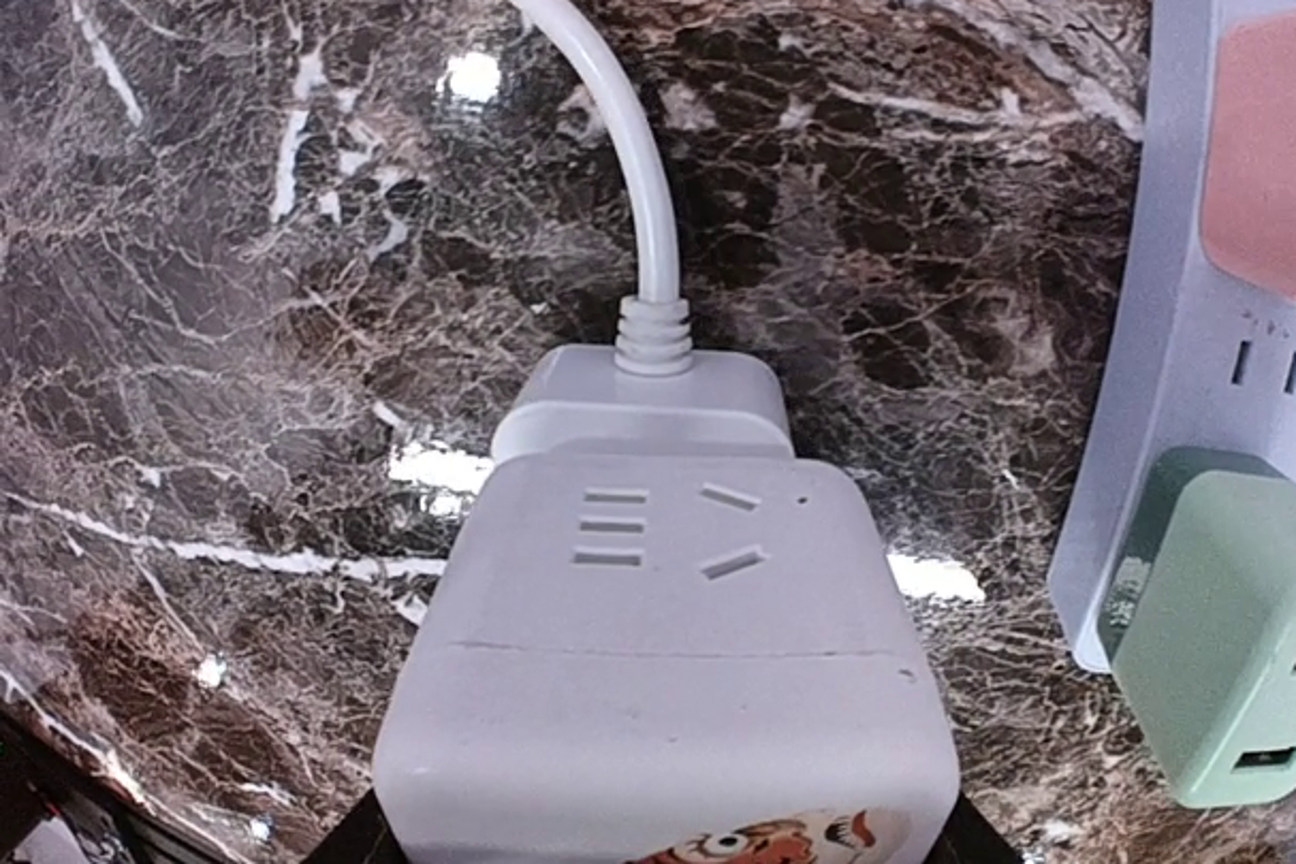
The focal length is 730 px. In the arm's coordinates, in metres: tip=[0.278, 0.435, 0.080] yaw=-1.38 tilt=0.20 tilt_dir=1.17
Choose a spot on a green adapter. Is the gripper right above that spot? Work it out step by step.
Green adapter: at (1239, 638)
Spot straight below the gripper: (717, 549)
Gap right in the picture ≈ 0.075 m
Gap up in the picture ≈ 0.027 m, ignoring height (the point only appears below the landing spot because of the viewpoint)
Picture right, in the arm's axes = (cos(yaw), sin(yaw)) = (cos(-1.38), sin(-1.38)) = (0.190, -0.982)
Picture up, in the arm's axes = (-sin(yaw), cos(yaw)) = (0.982, 0.190)
Move = gap right · picture right + gap up · picture up = 0.075 · (0.190, -0.982) + 0.027 · (0.982, 0.190) = (0.041, -0.069) m
Target = tip + move = (0.278, 0.435) + (0.041, -0.069) = (0.319, 0.366) m
Distance to move = √(0.041² + (-0.069)²) = 0.080 m
Lined up (within 0.02 m)? 0.080 ≥ 0.02, so no
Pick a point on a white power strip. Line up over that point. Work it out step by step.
White power strip: at (665, 638)
Spot straight below the gripper: (717, 549)
Gap right in the picture ≈ 0.003 m
Gap up in the picture ≈ 0.035 m, ignoring height (the point only appears below the landing spot because of the viewpoint)
Picture right, in the arm's axes = (cos(yaw), sin(yaw)) = (cos(-1.38), sin(-1.38)) = (0.190, -0.982)
Picture up, in the arm's axes = (-sin(yaw), cos(yaw)) = (0.982, 0.190)
Move = gap right · picture right + gap up · picture up = 0.003 · (0.190, -0.982) + 0.035 · (0.982, 0.190) = (0.035, 0.004) m
Target = tip + move = (0.278, 0.435) + (0.035, 0.004) = (0.313, 0.439) m
Distance to move = √(0.035² + 0.004²) = 0.035 m
Lined up before moving (within 0.02 m)? 0.035 ≥ 0.02, so no
